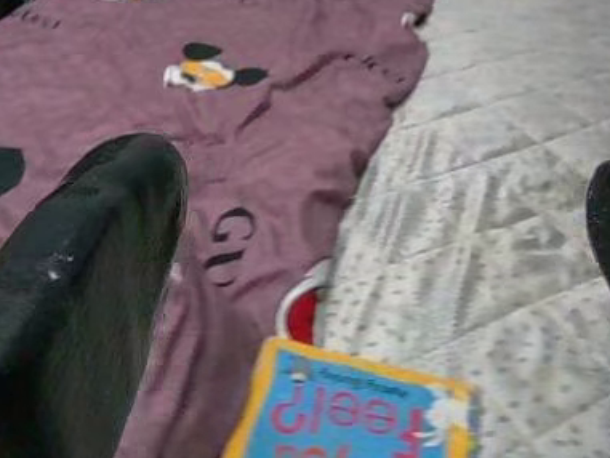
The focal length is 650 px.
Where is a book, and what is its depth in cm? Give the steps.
Position in the image: (346, 444)
Edges: (237, 428), (469, 428)
Size in pixels = 469 - 237 = 232 px
Actual size ≈ 16.1 cm
Distance = focal length · actual size / size in pixels = 650 · 16.1 / 232 = 45.1 cm
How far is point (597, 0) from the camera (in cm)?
113.7
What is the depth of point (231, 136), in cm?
71.3
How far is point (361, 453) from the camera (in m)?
0.43
